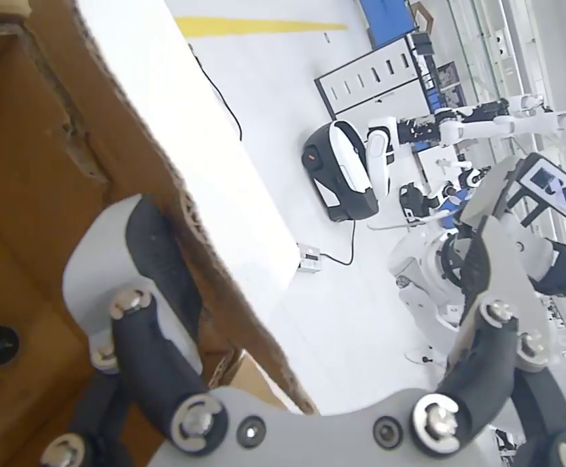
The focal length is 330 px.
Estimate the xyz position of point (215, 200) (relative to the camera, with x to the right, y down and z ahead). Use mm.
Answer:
(-100, -49, 492)

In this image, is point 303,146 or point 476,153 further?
point 476,153

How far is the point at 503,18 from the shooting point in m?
5.310

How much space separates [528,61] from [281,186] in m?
6.697

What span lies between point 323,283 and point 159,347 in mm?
1963

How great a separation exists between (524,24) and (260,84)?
6.420m

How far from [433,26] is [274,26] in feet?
17.131

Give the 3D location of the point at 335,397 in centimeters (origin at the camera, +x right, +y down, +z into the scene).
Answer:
(28.6, 88.3, 178.9)

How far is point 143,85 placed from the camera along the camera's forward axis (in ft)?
1.366

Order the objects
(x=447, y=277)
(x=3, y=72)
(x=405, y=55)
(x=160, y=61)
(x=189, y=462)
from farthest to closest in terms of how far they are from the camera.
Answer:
(x=405, y=55), (x=160, y=61), (x=447, y=277), (x=3, y=72), (x=189, y=462)

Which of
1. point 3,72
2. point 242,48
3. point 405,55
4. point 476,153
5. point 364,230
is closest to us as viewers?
point 3,72

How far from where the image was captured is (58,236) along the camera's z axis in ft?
0.754

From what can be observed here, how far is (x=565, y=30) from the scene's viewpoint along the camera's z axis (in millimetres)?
4914

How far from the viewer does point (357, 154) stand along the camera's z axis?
2.122m

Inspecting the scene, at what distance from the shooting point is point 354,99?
8.742ft

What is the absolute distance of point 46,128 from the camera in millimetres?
184

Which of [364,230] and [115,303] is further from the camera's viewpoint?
[364,230]

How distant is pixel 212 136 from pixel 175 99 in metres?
0.078

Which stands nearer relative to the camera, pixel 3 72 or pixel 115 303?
pixel 115 303

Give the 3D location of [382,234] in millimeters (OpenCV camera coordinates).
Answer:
(1023, 17, 3254)

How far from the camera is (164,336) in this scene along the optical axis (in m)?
0.079

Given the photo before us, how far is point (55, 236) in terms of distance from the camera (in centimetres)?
23.1
